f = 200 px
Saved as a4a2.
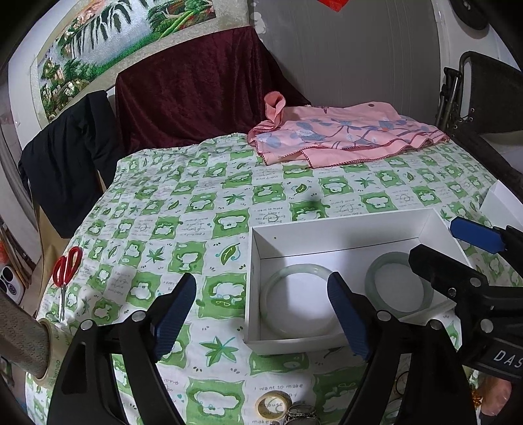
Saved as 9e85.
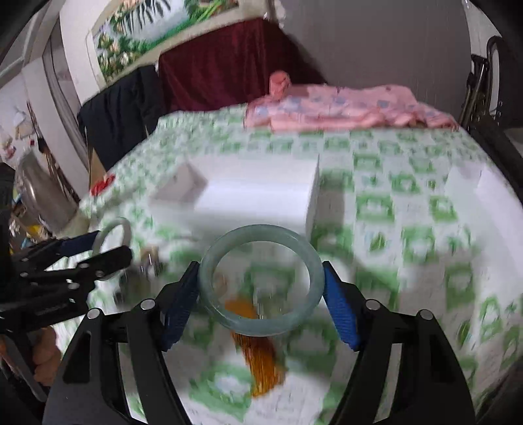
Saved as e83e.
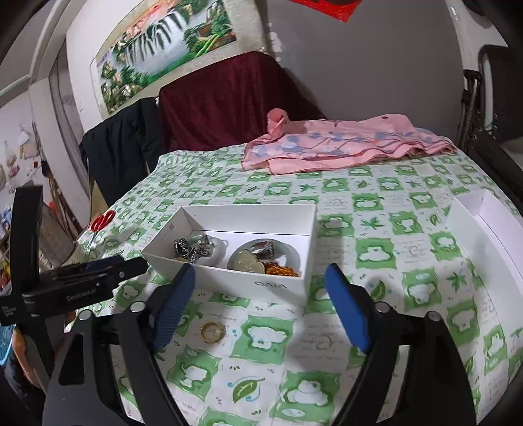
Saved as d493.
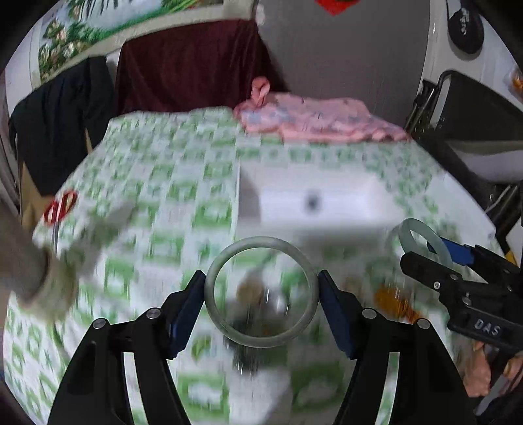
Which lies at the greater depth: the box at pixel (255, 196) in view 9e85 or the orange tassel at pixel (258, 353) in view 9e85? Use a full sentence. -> Measured from the camera, the farther of the box at pixel (255, 196) in view 9e85 and the orange tassel at pixel (258, 353) in view 9e85 is the box.
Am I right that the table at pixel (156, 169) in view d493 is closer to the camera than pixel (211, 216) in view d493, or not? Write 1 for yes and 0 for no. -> 0
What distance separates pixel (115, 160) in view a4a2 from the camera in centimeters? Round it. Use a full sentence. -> The estimated depth of pixel (115, 160) in view a4a2 from the camera is 52 cm.
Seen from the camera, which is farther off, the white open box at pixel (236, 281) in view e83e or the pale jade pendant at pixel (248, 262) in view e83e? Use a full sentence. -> Of the white open box at pixel (236, 281) in view e83e and the pale jade pendant at pixel (248, 262) in view e83e, the more remote from the camera is the pale jade pendant.
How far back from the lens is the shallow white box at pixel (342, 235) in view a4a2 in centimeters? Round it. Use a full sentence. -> The distance between the lens and the shallow white box at pixel (342, 235) in view a4a2 is 17 cm.
